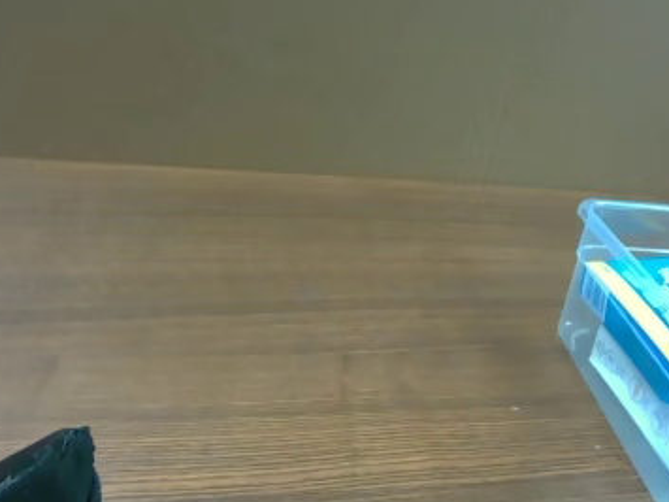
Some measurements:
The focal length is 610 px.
Between pixel (554, 97) and pixel (602, 287), how far is it in meters? Number only. 0.302
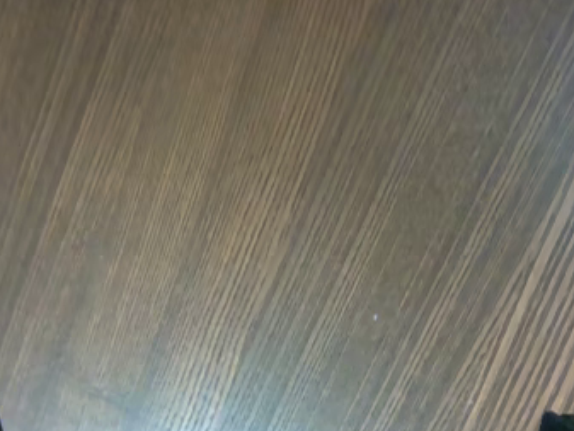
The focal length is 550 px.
Between pixel (493, 317) and pixel (75, 234), how far is it in meters? Number only. 0.237
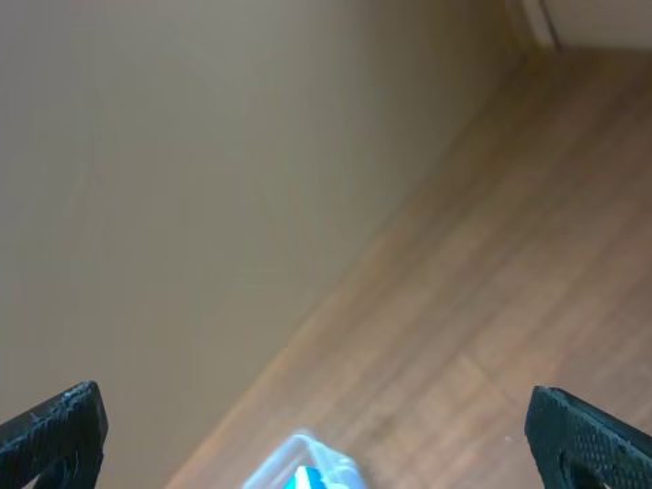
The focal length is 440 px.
Between pixel (561, 458) and pixel (122, 75), how far is it in meters? Number only. 0.585
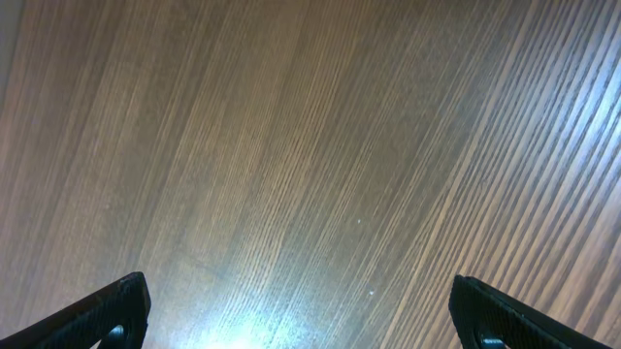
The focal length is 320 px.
Between pixel (373, 121) and pixel (408, 230), how far is it in meters? Number only. 0.101
